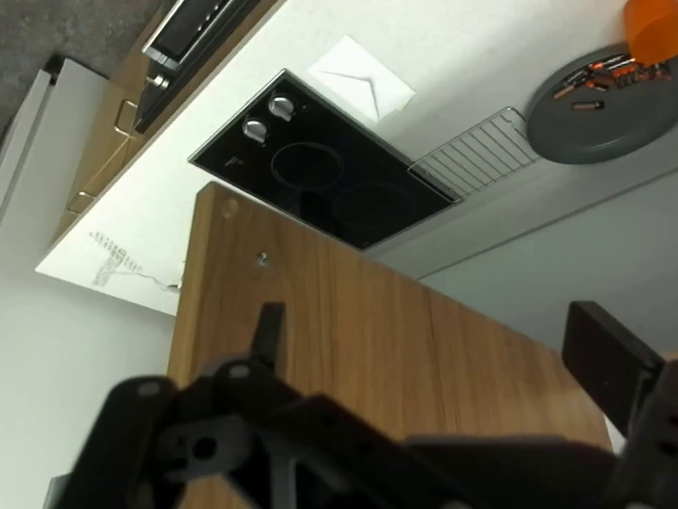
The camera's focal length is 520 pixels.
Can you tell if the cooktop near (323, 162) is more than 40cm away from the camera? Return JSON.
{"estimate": true}
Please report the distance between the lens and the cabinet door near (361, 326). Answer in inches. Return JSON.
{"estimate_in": 12.4}
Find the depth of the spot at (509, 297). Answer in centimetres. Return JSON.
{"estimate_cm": 105.3}
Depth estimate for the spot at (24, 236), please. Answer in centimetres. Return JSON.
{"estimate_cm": 146.9}
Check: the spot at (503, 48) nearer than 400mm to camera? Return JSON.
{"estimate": false}
